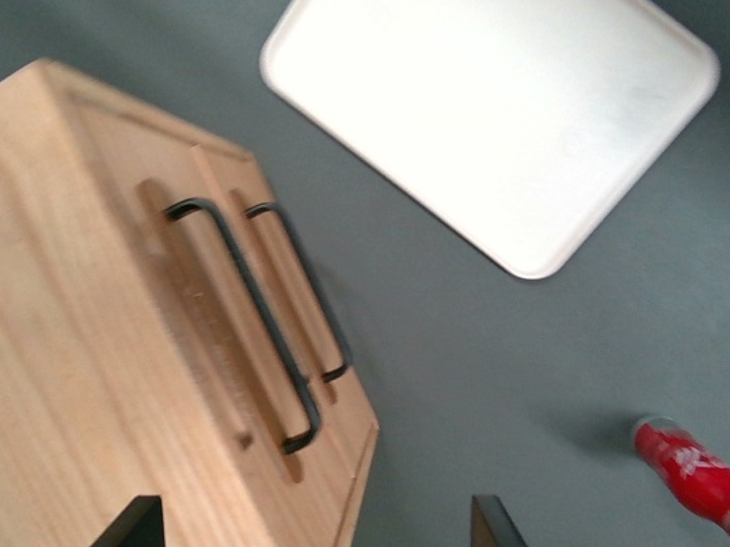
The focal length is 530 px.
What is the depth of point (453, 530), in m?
0.623
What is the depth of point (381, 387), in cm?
60.7
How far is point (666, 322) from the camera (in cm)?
54.3
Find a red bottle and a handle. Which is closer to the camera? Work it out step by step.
Red bottle: at (698, 478), depth ~ 46.0 cm
Handle: at (194, 204), depth ~ 31.4 cm
Depths: 31.4 < 46.0
Answer: handle
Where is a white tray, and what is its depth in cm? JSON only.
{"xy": [514, 114], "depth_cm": 52.8}
